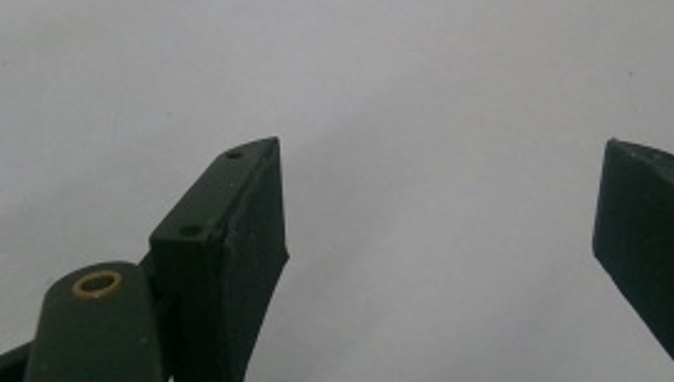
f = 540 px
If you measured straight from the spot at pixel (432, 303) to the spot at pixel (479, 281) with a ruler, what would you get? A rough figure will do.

2 cm

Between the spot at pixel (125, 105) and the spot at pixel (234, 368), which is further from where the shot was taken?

the spot at pixel (125, 105)

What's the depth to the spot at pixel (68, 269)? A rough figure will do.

15 cm

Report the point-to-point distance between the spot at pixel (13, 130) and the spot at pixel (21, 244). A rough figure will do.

3 cm

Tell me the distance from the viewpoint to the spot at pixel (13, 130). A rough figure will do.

16 cm

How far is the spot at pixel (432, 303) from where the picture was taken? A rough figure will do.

17 cm

